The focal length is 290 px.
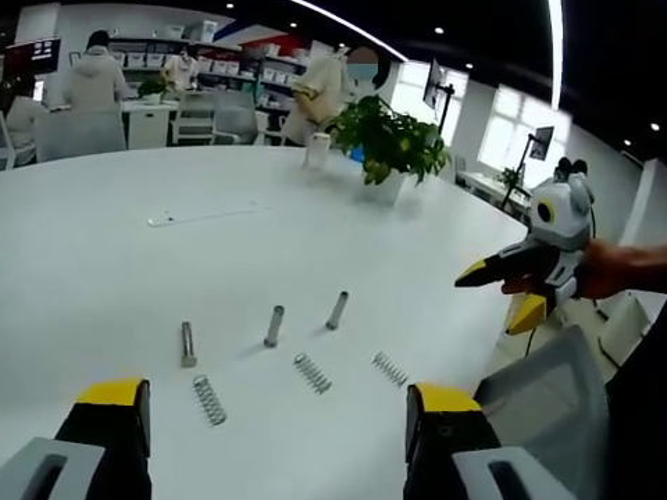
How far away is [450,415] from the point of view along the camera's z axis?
0.083 metres

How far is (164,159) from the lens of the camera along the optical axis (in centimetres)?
83.6

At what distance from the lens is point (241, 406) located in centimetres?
25.0

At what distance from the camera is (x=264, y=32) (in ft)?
15.601

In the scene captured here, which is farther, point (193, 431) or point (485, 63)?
point (485, 63)

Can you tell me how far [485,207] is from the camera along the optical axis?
1.603 meters

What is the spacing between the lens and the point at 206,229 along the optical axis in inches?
20.35

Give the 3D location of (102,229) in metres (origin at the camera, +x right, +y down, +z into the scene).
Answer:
(-0.414, -0.038, 0.410)

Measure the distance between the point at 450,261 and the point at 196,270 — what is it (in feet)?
1.943

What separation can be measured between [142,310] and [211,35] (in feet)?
19.359

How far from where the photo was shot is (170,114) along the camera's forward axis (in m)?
2.422

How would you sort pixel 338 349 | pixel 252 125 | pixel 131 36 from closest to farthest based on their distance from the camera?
pixel 338 349
pixel 252 125
pixel 131 36

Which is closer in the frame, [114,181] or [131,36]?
[114,181]

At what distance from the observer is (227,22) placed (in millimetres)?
4199

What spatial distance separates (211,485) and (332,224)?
1.947 ft

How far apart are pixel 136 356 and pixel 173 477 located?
14.2 cm

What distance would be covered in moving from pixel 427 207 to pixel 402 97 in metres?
5.461

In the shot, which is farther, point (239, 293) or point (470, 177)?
point (470, 177)

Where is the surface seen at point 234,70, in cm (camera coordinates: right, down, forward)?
(-174.3, -344.3, 458.5)

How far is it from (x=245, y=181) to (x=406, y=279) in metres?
0.533

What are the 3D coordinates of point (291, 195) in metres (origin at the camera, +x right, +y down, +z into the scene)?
(-0.116, -0.153, 0.801)

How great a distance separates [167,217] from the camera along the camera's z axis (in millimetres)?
514

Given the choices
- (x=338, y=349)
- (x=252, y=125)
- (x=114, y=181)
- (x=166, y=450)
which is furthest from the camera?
(x=252, y=125)
